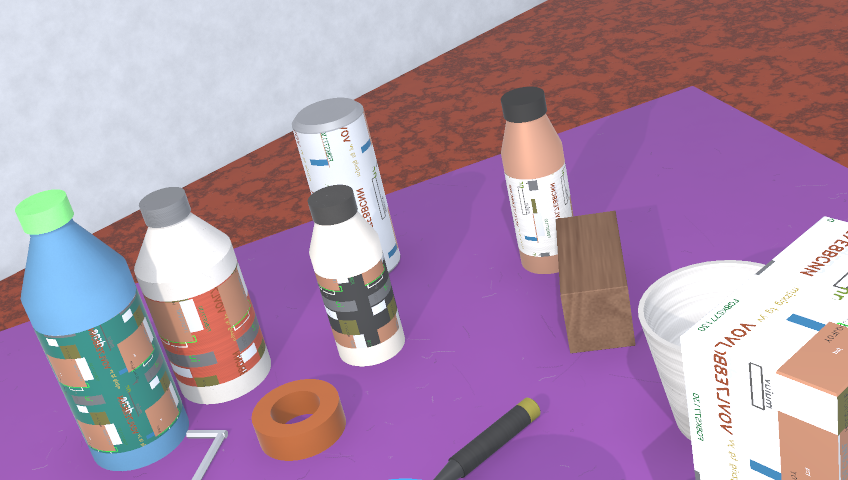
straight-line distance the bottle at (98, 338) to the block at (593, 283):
30.3 cm
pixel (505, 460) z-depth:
64.0 cm
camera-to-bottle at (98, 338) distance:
65.6 cm
